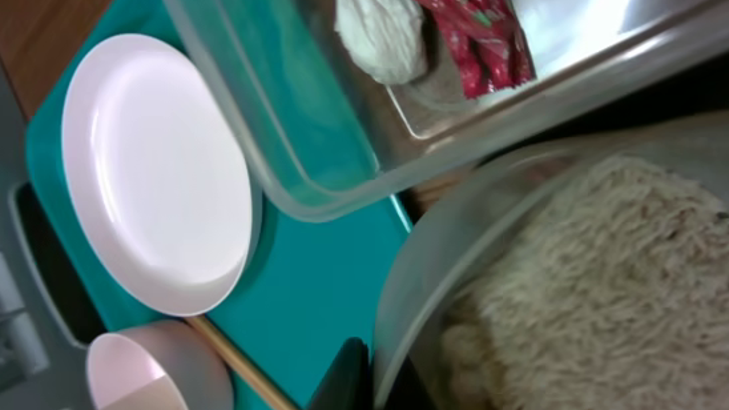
1. What distance is the surface at [132, 80] from the camera at, in cm? Round it.
~29 cm.
2. The surface at [620, 47] and the surface at [248, 376]: which is further from the camera?
The surface at [248, 376].
3. Is the surface at [524, 260] nearer than 15 cm to the camera or not? Return a boolean.
True
4. What distance is the surface at [633, 396] from the camera at, in cm? Round it.
~11 cm.
5. At what distance from the camera does the surface at [633, 206] appear, in cm? Round it.
~11 cm.
6. Distance between the surface at [524, 260] and the surface at [248, 376] please
(Unit: cm) Round it.
~25 cm.
7. distance from camera to the surface at [567, 384], in cm? Round it.
~11 cm.
